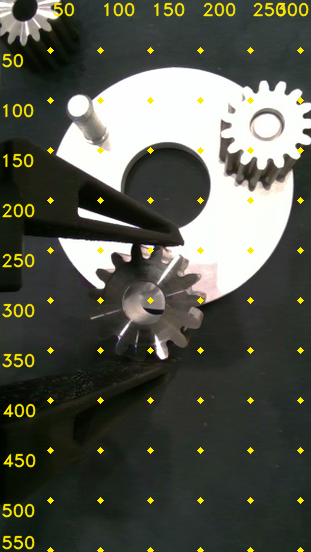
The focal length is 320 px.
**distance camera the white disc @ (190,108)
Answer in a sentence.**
The estimated depth of the white disc @ (190,108) from the camera is 17.2 centimeters.

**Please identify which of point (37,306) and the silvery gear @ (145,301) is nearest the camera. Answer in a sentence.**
Of point (37,306) and the silvery gear @ (145,301), nearest the camera position is the silvery gear @ (145,301).

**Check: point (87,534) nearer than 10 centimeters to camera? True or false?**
False.

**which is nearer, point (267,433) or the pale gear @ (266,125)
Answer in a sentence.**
In the depth comparison of point (267,433) and the pale gear @ (266,125), the closer one is the pale gear @ (266,125).

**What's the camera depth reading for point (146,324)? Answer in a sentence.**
Judging by eye, point (146,324) is 11.3 centimeters from the camera.

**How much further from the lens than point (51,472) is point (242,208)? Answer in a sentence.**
Point (242,208) is farther from the camera than point (51,472) by 9.4 centimeters.

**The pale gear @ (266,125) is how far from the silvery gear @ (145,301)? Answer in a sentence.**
A straight line from the silvery gear @ (145,301) to the pale gear @ (266,125) would be 9.8 centimeters long.

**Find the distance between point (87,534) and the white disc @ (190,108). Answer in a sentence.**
The 3D distance between point (87,534) and the white disc @ (190,108) comes to 25.2 centimeters.

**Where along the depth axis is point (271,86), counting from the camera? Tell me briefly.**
Point (271,86) appears at a camera distance of 17.2 centimeters.

